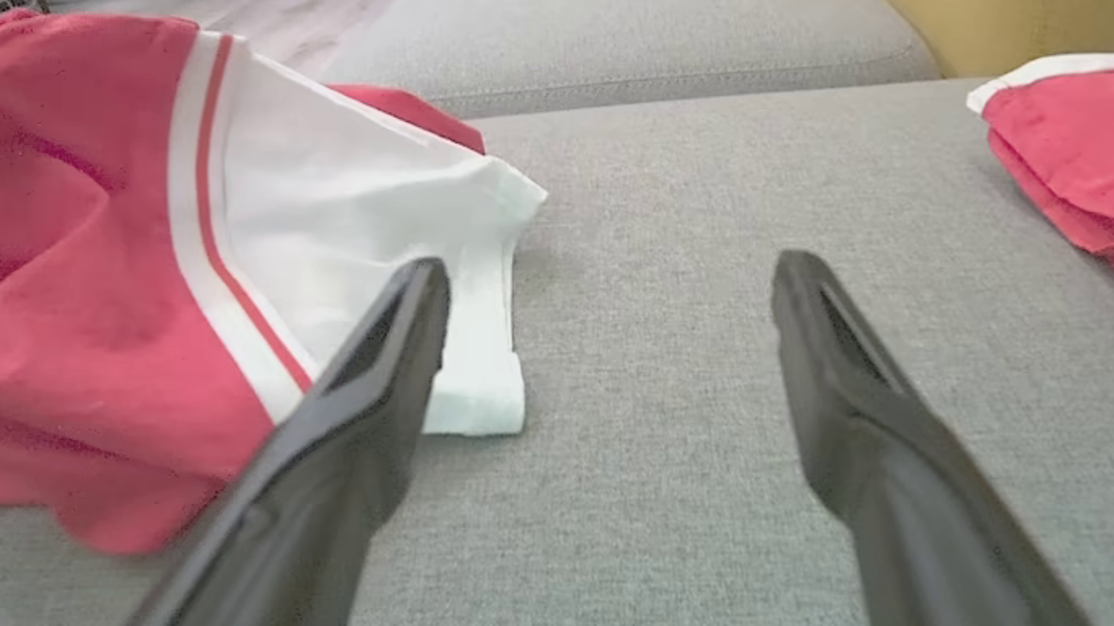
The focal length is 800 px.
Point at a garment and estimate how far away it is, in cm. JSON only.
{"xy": [137, 219], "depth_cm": 24.5}
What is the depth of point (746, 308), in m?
0.282
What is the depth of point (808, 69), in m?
0.654
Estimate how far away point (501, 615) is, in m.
0.197
